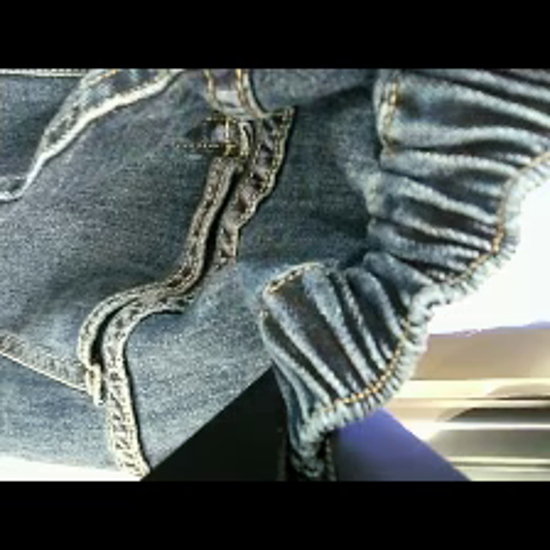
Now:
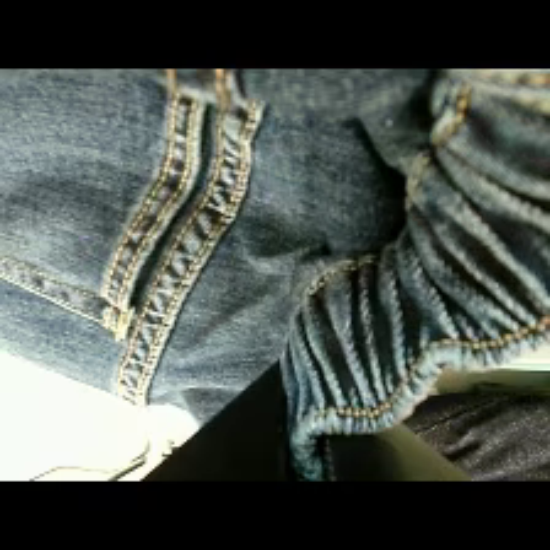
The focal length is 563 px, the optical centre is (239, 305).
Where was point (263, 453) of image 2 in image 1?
on the gripper
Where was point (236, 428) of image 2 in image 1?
on the gripper
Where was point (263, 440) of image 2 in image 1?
on the gripper
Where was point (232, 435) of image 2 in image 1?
on the gripper
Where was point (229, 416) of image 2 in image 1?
on the gripper
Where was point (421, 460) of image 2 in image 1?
on the gripper
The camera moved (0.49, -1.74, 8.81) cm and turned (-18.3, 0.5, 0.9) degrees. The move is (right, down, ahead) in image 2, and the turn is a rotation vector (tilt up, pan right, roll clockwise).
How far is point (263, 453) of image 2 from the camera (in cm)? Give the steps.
Match in image 1: it moves with the camera, so can't triangulate
Depth ≈ 10.6 cm
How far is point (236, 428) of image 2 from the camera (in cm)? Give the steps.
Match in image 1: it moves with the camera, so can't triangulate
Depth ≈ 11.5 cm
